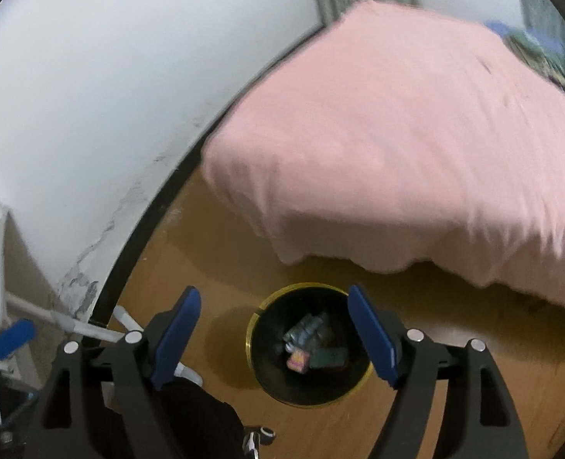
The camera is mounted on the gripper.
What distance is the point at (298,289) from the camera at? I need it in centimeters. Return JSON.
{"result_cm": 44.8}
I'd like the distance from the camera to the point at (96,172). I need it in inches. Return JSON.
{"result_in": 25.7}
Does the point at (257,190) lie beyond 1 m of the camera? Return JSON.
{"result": false}
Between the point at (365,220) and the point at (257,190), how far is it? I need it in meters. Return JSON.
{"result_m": 0.193}
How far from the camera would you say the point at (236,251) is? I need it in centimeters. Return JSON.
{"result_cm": 80.3}
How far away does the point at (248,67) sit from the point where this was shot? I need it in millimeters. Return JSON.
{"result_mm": 1196}
